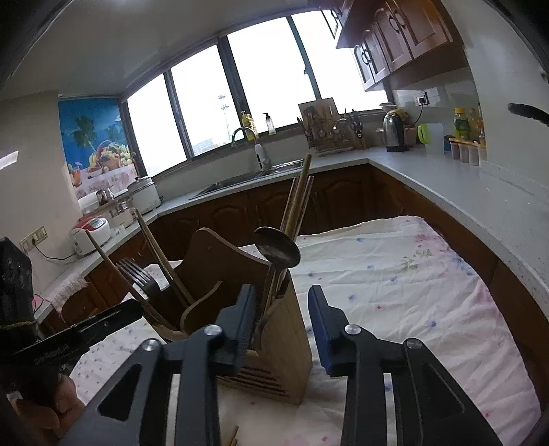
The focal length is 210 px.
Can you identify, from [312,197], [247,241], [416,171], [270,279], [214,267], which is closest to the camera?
[270,279]

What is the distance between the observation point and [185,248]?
1.433 meters

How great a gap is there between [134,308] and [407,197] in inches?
30.23

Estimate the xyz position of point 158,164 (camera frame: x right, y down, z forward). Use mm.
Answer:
(-1317, -772, 1947)

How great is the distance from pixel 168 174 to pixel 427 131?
2.150 m

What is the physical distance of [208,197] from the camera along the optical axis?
1238 mm

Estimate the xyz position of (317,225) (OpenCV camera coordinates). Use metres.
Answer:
(0.234, -0.057, 1.250)

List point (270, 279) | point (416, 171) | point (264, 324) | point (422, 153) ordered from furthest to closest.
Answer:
point (422, 153)
point (416, 171)
point (270, 279)
point (264, 324)

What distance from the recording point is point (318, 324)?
88mm

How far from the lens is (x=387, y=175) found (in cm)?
77.5

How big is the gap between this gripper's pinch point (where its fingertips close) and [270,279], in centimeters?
3.4

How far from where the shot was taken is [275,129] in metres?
1.573

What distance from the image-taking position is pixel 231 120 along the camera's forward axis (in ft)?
5.564

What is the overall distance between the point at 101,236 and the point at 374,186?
1.701m

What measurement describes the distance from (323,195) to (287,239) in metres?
1.087

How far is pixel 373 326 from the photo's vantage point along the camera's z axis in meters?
0.237

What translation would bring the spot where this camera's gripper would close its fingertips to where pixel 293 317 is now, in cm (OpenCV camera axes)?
(1.2, 3.3, 4.0)

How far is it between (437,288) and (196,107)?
2.194m

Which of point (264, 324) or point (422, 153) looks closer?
point (264, 324)

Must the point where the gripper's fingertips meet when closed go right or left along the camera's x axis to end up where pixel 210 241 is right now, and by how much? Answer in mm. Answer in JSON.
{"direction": "left", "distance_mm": 62}

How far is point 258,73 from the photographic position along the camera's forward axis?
1470mm

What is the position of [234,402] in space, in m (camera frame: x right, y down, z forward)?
(-0.052, 0.199, 0.188)

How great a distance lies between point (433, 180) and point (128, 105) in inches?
111.09

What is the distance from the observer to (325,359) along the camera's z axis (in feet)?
0.233

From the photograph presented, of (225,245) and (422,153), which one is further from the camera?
(422,153)

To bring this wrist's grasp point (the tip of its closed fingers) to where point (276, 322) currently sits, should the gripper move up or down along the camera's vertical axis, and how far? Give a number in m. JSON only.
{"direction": "down", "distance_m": 0.026}

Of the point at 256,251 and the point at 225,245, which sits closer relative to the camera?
the point at 225,245
